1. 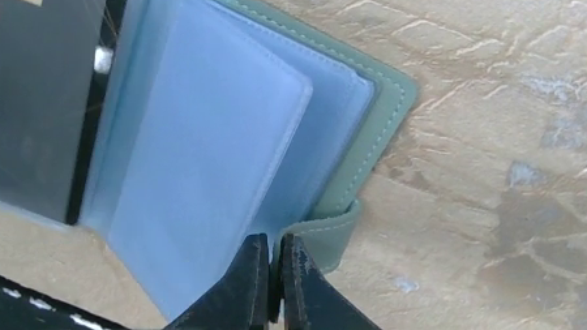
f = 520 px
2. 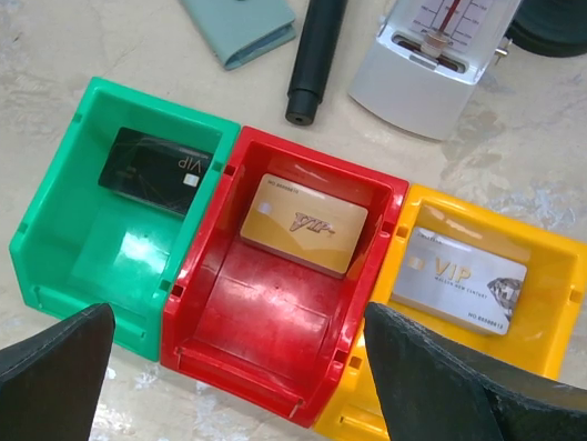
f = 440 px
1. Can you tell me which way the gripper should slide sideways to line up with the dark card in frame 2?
left
